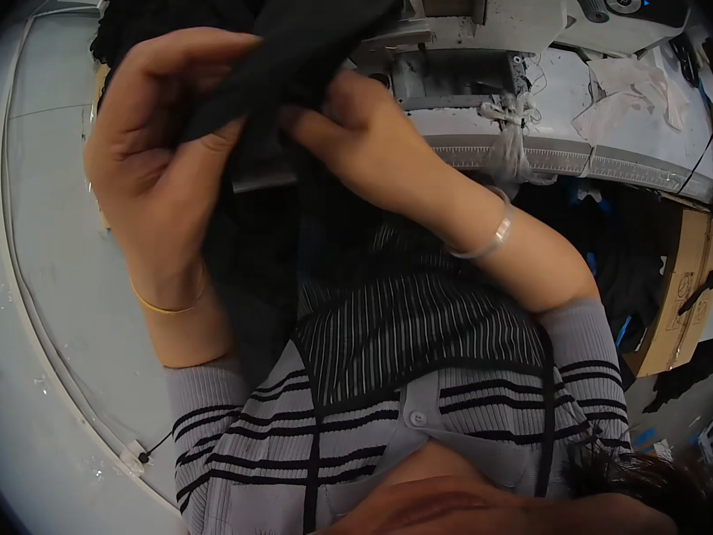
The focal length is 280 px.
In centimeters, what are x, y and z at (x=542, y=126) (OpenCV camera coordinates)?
(18.1, -13.6, 19.5)

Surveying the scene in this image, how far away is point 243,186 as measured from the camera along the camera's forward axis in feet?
1.037

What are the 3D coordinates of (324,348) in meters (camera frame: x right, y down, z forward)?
(-0.027, 0.069, 0.227)

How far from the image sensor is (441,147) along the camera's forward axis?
24.3cm

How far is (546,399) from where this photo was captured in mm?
148

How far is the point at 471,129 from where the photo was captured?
22.1cm

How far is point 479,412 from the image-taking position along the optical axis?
15.2 cm

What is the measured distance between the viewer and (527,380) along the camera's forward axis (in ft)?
0.543

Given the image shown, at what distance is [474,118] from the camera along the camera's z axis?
8.50 inches

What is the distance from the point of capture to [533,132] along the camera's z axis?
200 millimetres

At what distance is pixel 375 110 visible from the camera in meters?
0.139
